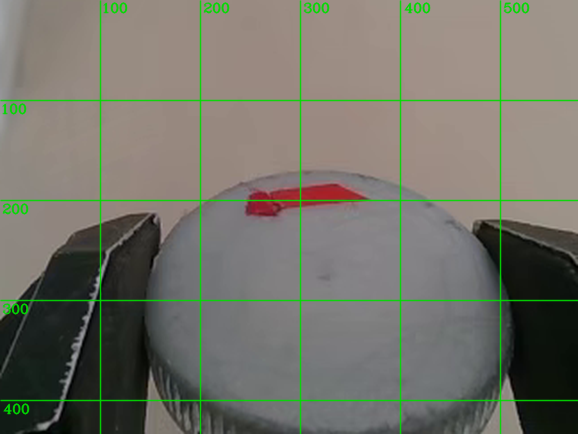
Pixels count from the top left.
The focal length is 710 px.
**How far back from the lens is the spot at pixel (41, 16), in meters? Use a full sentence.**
The distance between the lens and the spot at pixel (41, 16) is 0.180 m.

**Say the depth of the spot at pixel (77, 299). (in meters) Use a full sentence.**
The picture puts the spot at pixel (77, 299) at a depth of 0.069 m.

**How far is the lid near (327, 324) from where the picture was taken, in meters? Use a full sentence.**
The camera's distance to the lid near (327, 324) comes out to 0.081 m.

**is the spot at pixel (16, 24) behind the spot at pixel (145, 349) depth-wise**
Yes

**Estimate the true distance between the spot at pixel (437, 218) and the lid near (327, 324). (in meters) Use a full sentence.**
The 3D distance between the spot at pixel (437, 218) and the lid near (327, 324) comes to 0.026 m.

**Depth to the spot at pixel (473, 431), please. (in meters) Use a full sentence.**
In camera coordinates, the spot at pixel (473, 431) has a depth of 0.080 m.

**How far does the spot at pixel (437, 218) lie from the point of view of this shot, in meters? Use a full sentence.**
The spot at pixel (437, 218) appears at a camera distance of 0.097 m.

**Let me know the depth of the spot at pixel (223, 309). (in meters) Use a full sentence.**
Looking through the camera, the spot at pixel (223, 309) is about 0.083 m away.

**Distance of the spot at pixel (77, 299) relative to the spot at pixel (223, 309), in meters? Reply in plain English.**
Straight-line distance, the spot at pixel (223, 309) to the spot at pixel (77, 299): 0.019 m.

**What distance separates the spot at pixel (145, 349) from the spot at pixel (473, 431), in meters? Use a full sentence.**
The estimated distance from the spot at pixel (473, 431) to the spot at pixel (145, 349) is 0.040 m.

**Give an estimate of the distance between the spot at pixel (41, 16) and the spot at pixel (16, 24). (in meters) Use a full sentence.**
The distance of the spot at pixel (41, 16) from the spot at pixel (16, 24) is about 0.007 m.

